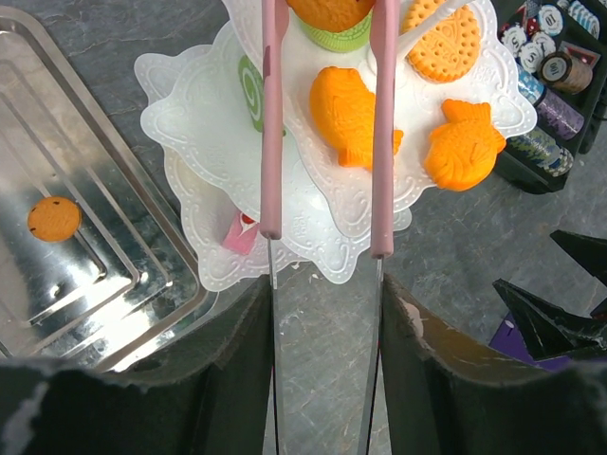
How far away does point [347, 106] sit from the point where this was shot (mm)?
194 mm
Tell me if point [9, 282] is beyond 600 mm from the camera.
no
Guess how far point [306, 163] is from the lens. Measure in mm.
198 mm
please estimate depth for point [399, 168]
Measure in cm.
21.6 cm
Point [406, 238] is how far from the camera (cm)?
49.6 cm
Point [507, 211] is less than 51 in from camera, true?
yes
